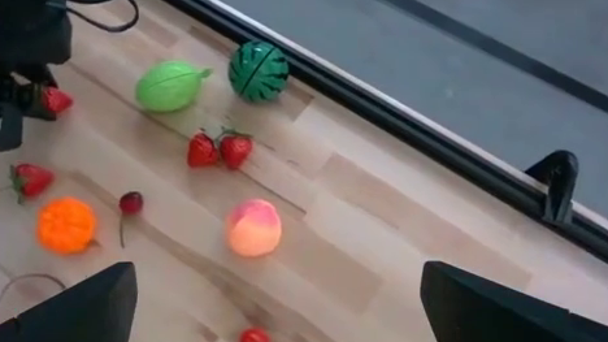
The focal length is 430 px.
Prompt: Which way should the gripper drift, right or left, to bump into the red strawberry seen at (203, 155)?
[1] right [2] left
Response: [2] left

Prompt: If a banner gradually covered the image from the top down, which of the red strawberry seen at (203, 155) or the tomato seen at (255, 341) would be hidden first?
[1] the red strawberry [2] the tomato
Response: [1] the red strawberry

